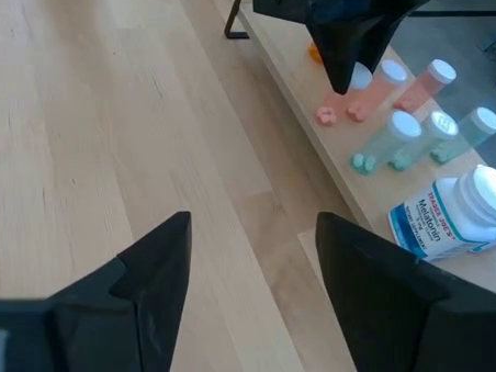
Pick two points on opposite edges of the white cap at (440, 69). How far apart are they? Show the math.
True size ≈ 2.6 cm
Edge pixels: (432, 61), (451, 80)
Size in the image = √((451 − 432)² + (80 − 61)²) = 27 px
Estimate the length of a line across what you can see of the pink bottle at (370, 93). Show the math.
True size ≈ 6.6 cm
Edge pixels: (348, 116), (399, 65)
Size in the image = √((399 − 348)² + (116 − 65)²) = 72 px
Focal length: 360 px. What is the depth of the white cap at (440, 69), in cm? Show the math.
Distance from the camera = focal length × true size / size in the image = 360 × 2.6 / 27 = 34.7 cm
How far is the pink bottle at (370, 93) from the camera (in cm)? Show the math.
Distance from the camera = focal length × true size / size in the image = 360 × 6.6 / 72 = 33.0 cm
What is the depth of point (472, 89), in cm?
223.6
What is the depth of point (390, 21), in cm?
27.6
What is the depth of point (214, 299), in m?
0.28
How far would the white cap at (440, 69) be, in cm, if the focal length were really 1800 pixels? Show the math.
Distance from the camera = focal length × true size / size in the image = 1800 × 2.6 / 27 = 173.3 cm
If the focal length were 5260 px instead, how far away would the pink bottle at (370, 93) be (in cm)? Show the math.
Distance from the camera = focal length × true size / size in the image = 5260 × 6.6 / 72 = 482.2 cm
